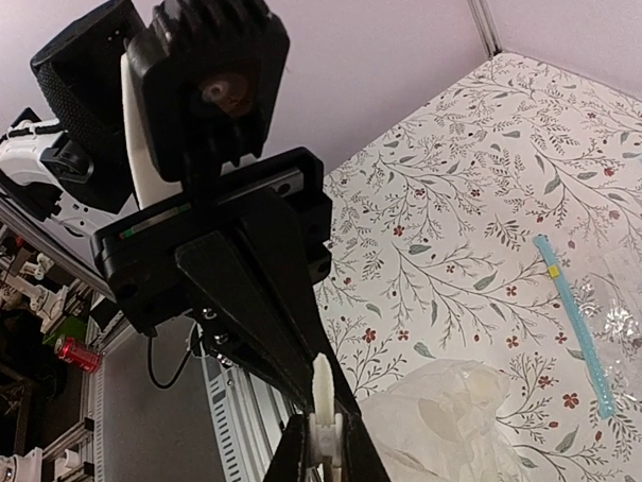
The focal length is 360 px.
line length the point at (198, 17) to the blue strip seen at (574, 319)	0.41 metres
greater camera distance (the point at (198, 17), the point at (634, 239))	the point at (634, 239)
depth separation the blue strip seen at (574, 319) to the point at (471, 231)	0.14 metres
